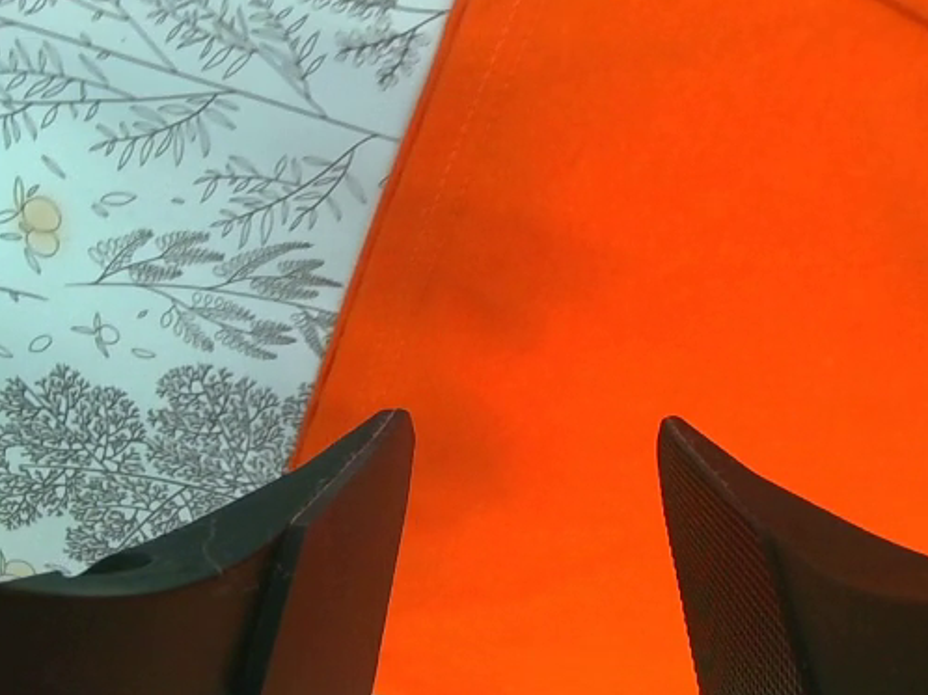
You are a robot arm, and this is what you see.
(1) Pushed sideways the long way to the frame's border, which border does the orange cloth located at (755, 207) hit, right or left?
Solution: left
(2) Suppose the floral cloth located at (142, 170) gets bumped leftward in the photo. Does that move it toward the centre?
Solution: no
